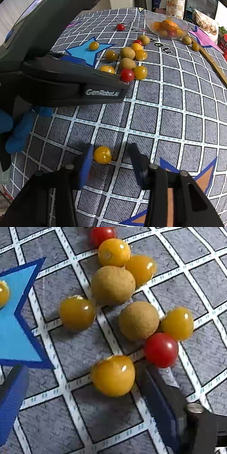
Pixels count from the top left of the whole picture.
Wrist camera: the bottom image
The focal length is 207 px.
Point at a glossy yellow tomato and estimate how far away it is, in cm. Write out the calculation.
Position in the image: (113, 375)
Edge pixels: (92, 383), (135, 370)
Apparent span = √((135 - 92)² + (383 - 370)²) = 45 px
Actual span ≈ 2.4 cm
Depth = focal length × actual span / apparent span = 207 × 2.4 / 45 = 11.0 cm
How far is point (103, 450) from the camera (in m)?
0.104
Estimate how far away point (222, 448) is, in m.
0.093
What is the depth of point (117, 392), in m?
0.104
